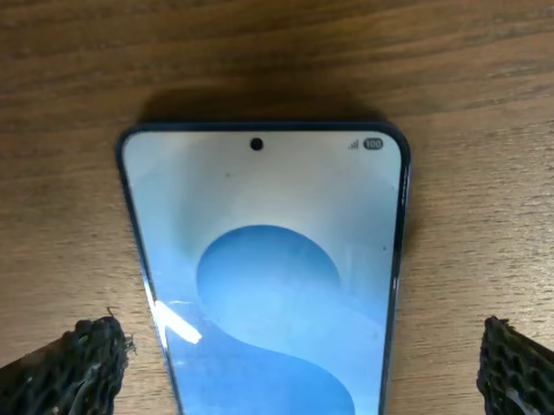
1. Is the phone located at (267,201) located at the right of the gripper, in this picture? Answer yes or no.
No
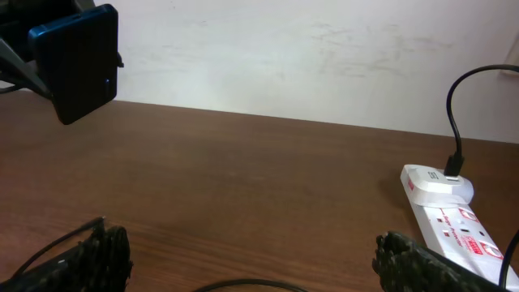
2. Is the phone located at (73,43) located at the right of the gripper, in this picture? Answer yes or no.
No
